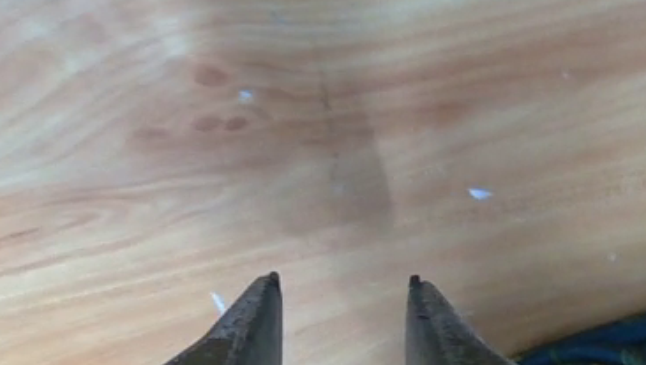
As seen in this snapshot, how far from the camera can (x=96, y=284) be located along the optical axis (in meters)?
0.179

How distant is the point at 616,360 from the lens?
0.179 meters

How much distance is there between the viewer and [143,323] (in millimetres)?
188

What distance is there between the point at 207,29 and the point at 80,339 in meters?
0.101

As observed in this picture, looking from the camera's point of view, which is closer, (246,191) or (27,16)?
(27,16)

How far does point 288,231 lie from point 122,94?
0.151ft

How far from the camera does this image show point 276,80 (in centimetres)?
13.7

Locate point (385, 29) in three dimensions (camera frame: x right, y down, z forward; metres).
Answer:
(0.011, -0.026, 0.128)

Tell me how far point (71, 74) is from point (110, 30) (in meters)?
0.013

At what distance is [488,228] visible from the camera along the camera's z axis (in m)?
0.161

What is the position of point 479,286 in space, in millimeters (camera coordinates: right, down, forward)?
(36, 24, 175)

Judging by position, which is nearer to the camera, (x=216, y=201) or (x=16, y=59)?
(x=16, y=59)

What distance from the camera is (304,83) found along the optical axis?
0.449ft

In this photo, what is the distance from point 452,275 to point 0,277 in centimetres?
10.4

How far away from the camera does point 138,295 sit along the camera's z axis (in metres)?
0.181

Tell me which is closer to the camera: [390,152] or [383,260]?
[390,152]

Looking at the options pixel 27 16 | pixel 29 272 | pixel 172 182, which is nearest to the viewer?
pixel 27 16

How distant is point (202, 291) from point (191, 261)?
0.011m

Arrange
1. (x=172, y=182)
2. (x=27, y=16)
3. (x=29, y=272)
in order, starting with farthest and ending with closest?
(x=29, y=272), (x=172, y=182), (x=27, y=16)

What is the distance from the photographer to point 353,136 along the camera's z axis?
0.145m

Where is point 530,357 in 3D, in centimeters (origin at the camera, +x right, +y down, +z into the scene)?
(5.3, 4.4, 19.1)

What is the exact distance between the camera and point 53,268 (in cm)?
17.6

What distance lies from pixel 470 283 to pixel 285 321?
1.82 inches
